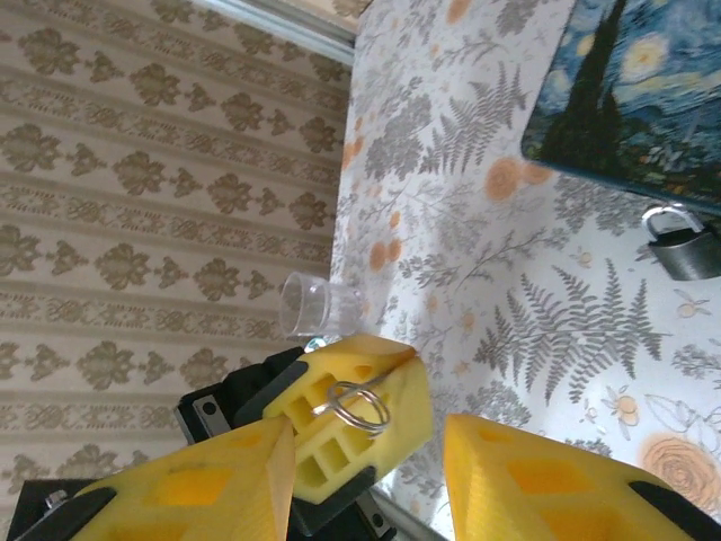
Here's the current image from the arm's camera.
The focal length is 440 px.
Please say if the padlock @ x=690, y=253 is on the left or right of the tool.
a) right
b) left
a

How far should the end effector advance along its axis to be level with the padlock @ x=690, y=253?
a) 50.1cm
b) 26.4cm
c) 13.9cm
c

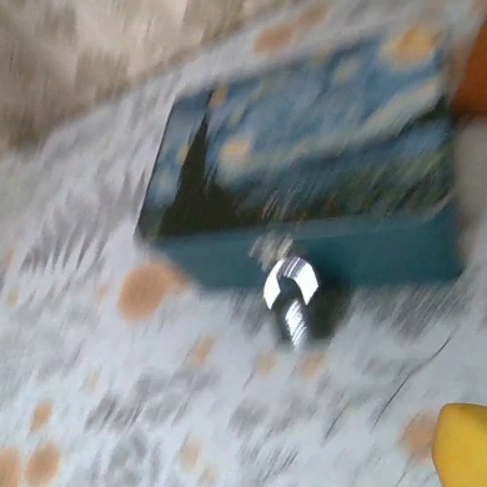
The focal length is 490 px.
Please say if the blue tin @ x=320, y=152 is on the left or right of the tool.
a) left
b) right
b

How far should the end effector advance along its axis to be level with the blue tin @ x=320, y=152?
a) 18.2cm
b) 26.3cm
a

